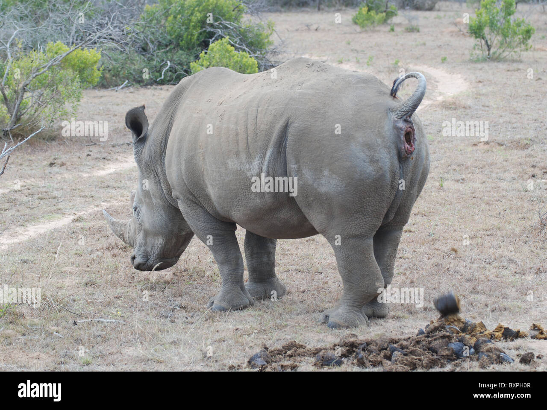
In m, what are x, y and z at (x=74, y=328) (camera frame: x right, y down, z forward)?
(-1.74, 1.08, 5.63)

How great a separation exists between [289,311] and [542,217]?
13.0 ft

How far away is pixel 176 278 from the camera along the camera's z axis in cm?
719

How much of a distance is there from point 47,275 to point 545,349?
16.5 ft

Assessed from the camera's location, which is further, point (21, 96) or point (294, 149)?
point (21, 96)

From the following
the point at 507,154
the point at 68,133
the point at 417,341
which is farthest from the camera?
the point at 68,133

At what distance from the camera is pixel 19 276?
689 centimetres

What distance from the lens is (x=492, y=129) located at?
13.4 meters

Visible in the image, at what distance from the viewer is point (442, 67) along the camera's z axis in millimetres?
19853

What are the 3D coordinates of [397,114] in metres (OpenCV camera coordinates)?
(0.93, -0.68, 4.82)

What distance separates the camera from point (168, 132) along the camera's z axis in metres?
6.30

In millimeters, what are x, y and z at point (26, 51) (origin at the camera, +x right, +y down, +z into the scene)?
(-6266, -3901, 16368)

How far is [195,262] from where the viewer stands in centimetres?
770

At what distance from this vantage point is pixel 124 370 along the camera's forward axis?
479 cm

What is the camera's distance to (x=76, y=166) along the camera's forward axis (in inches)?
482

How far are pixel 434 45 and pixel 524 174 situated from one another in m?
14.8

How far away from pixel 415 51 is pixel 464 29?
5.64m

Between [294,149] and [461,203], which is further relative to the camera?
[461,203]

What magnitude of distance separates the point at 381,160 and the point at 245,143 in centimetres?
114

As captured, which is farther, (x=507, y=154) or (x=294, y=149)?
(x=507, y=154)

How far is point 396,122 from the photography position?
15.8 ft

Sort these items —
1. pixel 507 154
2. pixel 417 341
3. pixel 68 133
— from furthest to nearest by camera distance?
1. pixel 68 133
2. pixel 507 154
3. pixel 417 341

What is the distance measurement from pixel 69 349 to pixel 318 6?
116 feet
